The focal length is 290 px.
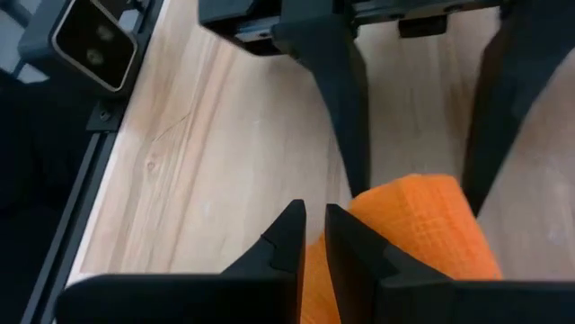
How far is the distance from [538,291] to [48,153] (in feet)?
0.817

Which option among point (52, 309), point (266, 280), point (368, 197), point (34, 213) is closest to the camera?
point (266, 280)

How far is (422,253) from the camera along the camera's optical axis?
8.7 centimetres

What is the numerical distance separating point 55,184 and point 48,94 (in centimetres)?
8.1

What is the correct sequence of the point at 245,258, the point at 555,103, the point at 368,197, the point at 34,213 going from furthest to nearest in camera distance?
the point at 34,213 → the point at 555,103 → the point at 368,197 → the point at 245,258

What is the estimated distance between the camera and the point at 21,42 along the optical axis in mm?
149

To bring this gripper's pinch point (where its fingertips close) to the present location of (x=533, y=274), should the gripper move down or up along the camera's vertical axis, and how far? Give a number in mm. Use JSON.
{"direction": "down", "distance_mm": 22}

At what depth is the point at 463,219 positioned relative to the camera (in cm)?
9.3

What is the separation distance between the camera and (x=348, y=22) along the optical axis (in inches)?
4.46

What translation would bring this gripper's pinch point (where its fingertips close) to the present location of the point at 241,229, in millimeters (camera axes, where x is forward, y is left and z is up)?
(30, 33, -13)

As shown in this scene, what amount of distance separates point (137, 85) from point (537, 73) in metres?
0.209

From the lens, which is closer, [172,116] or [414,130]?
[414,130]

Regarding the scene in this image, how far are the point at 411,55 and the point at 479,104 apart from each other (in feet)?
0.187

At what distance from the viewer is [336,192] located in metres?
0.135

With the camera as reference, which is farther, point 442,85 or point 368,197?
point 442,85

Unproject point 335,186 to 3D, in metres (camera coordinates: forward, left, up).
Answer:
(0.136, -0.022, -0.011)

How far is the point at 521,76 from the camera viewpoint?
0.089 m

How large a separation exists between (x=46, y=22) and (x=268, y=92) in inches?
4.72

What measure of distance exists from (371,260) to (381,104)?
10.0 cm

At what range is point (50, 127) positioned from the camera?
20.2 centimetres

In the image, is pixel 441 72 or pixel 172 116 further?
pixel 172 116

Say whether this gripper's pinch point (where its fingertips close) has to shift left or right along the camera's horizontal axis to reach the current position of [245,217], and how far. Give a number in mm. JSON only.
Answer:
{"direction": "left", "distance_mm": 32}

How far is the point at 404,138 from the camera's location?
13.7 centimetres

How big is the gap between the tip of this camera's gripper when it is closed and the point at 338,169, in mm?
36

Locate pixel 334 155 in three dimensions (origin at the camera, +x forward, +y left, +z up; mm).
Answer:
(142, -22, 4)

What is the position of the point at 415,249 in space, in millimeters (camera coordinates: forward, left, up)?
(88, -38, -26)

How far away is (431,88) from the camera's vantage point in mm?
142
